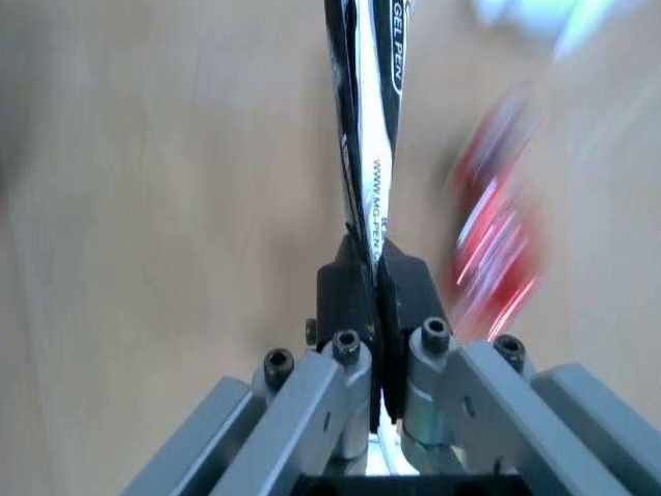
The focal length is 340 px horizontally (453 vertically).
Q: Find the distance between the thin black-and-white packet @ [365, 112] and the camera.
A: 0.111 m
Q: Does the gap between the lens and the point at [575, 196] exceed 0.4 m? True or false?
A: false
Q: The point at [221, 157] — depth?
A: 0.300 m
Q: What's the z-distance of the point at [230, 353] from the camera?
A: 0.256 m
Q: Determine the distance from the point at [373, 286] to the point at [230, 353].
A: 0.174 m
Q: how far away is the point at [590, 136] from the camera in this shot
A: 0.268 m
